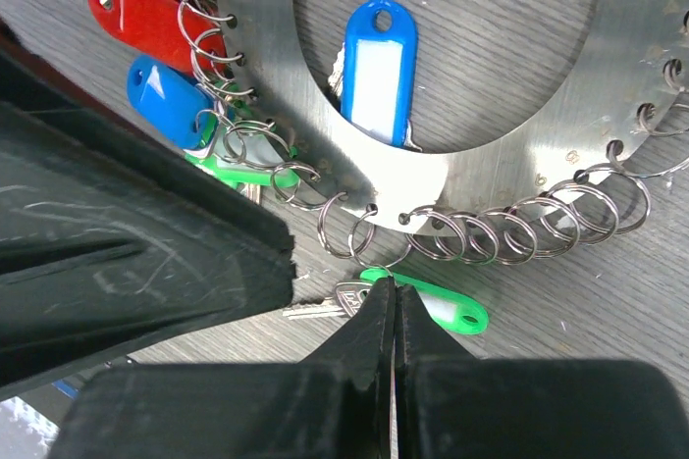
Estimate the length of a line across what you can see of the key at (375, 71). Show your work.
Actual span ≈ 2.3 cm
Edge pixels: (342, 69), (414, 75)
Apparent span = √((414 - 342)² + (75 - 69)²) = 72 px
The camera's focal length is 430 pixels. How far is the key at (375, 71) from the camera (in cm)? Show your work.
Distance from the camera = focal length · actual span / apparent span = 430 · 2.3 / 72 = 13.7 cm
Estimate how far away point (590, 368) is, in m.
0.04
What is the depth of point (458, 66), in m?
0.12
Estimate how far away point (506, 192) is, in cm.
13.1
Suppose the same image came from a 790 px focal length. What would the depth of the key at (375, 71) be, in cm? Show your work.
Distance from the camera = focal length · actual span / apparent span = 790 · 2.3 / 72 = 25.2 cm
